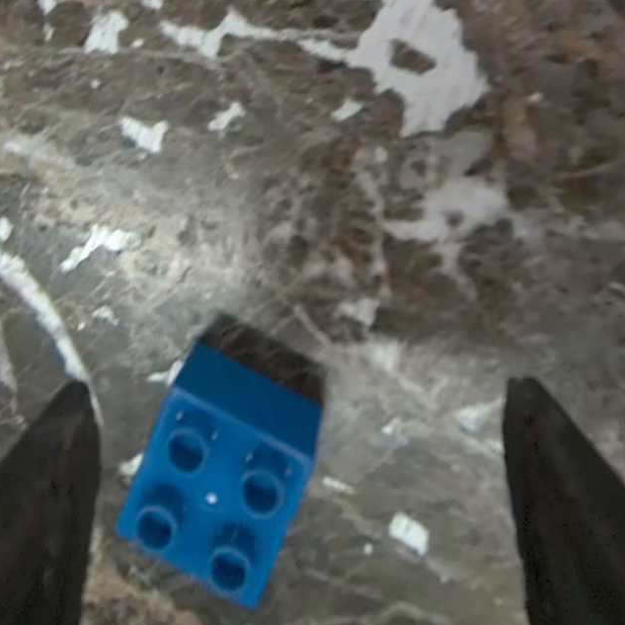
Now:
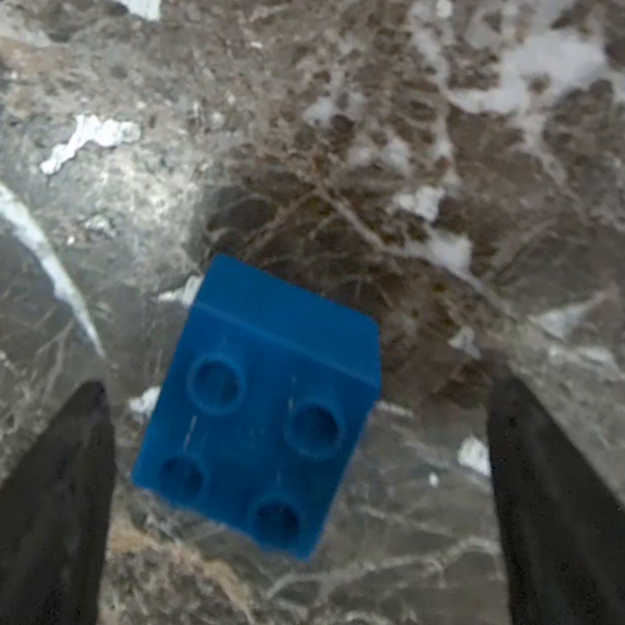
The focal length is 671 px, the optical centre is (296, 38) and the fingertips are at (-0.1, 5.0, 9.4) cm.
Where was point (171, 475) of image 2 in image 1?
[147, 527]
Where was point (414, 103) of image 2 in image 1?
[356, 229]
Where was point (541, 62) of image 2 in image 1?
[456, 202]
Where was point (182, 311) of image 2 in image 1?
[165, 390]
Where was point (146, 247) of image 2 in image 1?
[141, 335]
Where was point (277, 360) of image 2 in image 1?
[237, 435]
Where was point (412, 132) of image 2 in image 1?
[354, 253]
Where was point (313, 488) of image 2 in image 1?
[258, 544]
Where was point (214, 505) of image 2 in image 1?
[181, 555]
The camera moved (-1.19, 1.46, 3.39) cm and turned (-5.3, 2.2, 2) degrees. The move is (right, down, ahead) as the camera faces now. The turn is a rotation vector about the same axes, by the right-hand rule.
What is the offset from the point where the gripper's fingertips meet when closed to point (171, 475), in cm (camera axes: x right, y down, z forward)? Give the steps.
In image 1: (147, 527)
Lens distortion: small, but non-square pixels can throw off triangulation
Depth ≈ 10.4 cm
Right of the camera ≈ -2.0 cm
Down from the camera ≈ 6.4 cm
Offset = (right, down, depth) - fingertips = (-2.0, 6.4, 10.4) - (-0.1, 5.0, 9.4) = (-1.9, 1.4, 1.0) cm
Would the fingertips close on that exact spot? maybe
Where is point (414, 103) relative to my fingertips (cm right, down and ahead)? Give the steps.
In image 1: (356, 229)
Lens distortion: small
With the camera's turn undone = (356, 229) rotated by (5.3, -2.2, -2) degrees = (334, 161)
Shift in x = 334 - 414 = -80 px
Pixels from centre = 334 - 296 = 38 px
Depth = (focal length * move right - pixels from centre * move ahead) / shift = (671 * (-1.19) - 38 * 3.39) / (-80) = (-798.49 - 128.82) / (-80) = -927.31 / (-80) = 11.6 cm
Right of the camera = (x - centre x) * depth / focal length = (414 - 296) * 11.6 / 671 = 2.0 cm
Down from the camera = (y - centre y) * depth / focal length = (103 - 38) * 11.6 / 671 = 1.1 cm
Offset = (right, down, depth) - fingertips = (2.0, 1.1, 11.6) - (-0.1, 5.0, 9.4) = (2.1, -3.9, 2.2) cm
Would the fingertips close on that exact spot? no
